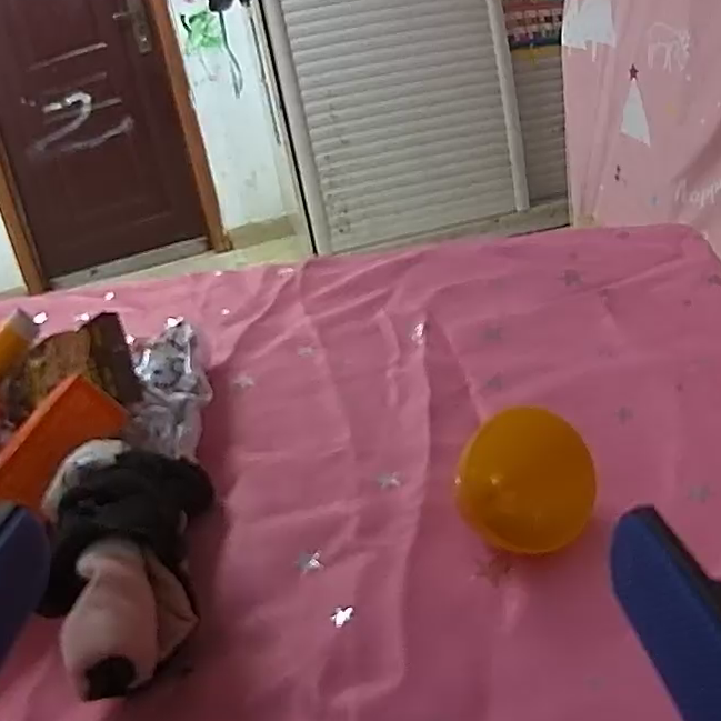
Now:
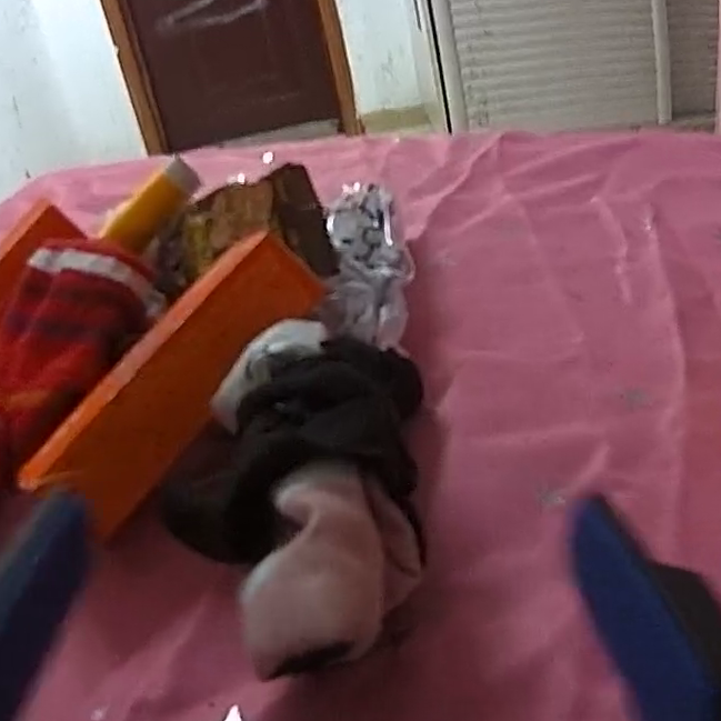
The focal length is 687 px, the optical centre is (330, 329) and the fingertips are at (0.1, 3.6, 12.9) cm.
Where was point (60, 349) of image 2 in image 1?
out of view
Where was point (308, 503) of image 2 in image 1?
[93, 566]
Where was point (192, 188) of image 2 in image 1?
[32, 336]
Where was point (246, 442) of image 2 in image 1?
[60, 530]
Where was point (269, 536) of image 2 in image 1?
[76, 593]
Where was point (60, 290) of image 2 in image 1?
out of view
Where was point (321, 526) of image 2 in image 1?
[101, 580]
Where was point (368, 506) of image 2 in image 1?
[144, 569]
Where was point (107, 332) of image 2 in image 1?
out of view
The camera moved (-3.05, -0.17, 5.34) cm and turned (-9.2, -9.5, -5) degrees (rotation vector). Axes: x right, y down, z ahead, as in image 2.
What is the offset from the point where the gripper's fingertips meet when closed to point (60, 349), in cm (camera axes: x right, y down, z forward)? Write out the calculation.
Match in image 1: out of view, so can't triangulate
Estimated depth ~ 19.2 cm
Right of the camera ~ -8.0 cm
Down from the camera ~ 0.6 cm
Offset = (right, down, depth) - fingertips = (-8.0, 0.6, 19.2) - (0.1, 3.6, 12.9) = (-8.1, -3.0, 6.3) cm
If I closed now, would that point be between the fingertips? no
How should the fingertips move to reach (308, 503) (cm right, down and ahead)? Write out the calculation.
Match in image 1: (93, 566)
Lens distortion: too large to triangulate
Estimated depth ~ 11.6 cm
Right of the camera = (x - centre x) * depth / focal length = (308 - 330) * 11.6 / 687 = -0.4 cm
Down from the camera = (y - centre y) * depth / focal length = (503 - 329) * 11.6 / 687 = 2.9 cm
Offset = (right, down, depth) - fingertips = (-0.4, 2.9, 11.6) - (0.1, 3.6, 12.9) = (-0.5, -0.7, -1.3) cm
If I closed now, would that point be between the fingertips? yes
